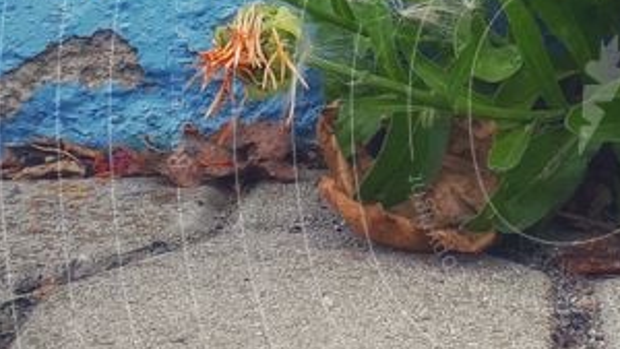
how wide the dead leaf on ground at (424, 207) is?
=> 65mm
